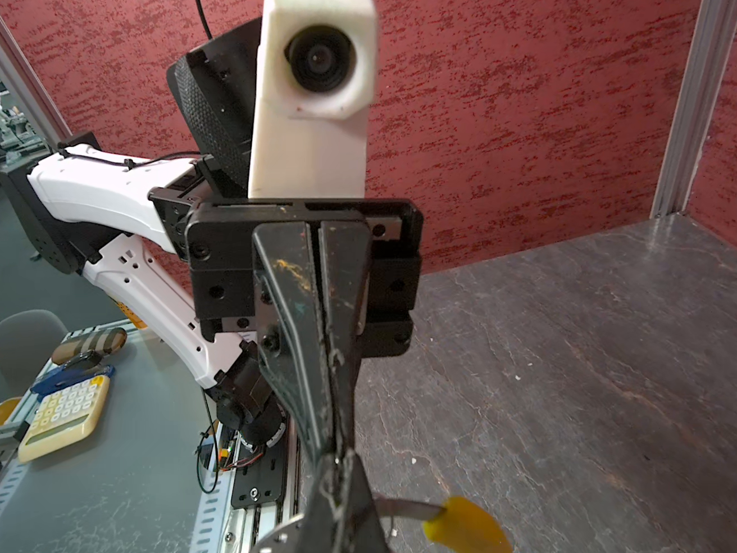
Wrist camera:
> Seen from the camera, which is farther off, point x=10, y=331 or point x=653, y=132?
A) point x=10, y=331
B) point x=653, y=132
A
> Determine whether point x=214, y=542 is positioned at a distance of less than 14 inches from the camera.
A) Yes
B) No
B
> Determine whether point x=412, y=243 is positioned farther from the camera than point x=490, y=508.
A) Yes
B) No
B
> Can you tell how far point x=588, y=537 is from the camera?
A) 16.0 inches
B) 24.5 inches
A
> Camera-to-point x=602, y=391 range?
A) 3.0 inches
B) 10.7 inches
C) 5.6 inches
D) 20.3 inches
D
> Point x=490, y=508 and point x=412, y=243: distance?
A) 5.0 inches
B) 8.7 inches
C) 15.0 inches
C
